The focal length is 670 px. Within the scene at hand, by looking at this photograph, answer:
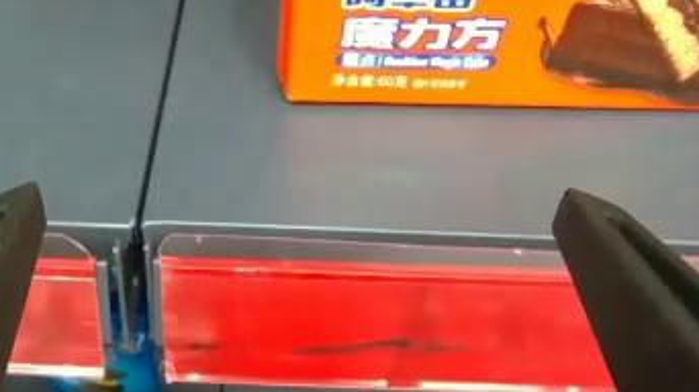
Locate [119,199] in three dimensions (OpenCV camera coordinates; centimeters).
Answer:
(-6.9, 0.1, 19.3)

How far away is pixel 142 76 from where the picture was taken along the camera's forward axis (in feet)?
0.754

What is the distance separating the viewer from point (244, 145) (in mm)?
213

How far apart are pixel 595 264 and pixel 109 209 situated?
0.134 metres

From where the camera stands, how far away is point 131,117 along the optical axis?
216 millimetres

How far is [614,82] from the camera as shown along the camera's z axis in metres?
0.235

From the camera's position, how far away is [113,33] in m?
0.244

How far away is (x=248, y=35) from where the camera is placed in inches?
9.87

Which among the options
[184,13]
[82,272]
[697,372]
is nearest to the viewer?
[697,372]

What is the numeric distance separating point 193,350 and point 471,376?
87mm

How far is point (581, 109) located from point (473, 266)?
0.267 ft

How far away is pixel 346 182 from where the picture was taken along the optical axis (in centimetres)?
20.7

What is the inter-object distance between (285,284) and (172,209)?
40 mm

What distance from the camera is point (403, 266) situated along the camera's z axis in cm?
19.3

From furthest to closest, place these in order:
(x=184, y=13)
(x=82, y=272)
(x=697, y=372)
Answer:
1. (x=184, y=13)
2. (x=82, y=272)
3. (x=697, y=372)

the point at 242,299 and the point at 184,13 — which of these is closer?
the point at 242,299

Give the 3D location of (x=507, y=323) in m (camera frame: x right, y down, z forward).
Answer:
(0.046, 0.038, 0.205)

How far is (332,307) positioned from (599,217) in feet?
0.311

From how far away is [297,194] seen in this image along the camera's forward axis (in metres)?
0.201

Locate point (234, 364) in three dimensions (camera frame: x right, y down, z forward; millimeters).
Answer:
(-36, 52, 200)

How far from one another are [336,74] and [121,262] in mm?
91

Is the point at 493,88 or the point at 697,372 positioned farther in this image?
the point at 493,88

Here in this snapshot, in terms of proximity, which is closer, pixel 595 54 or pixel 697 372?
pixel 697 372
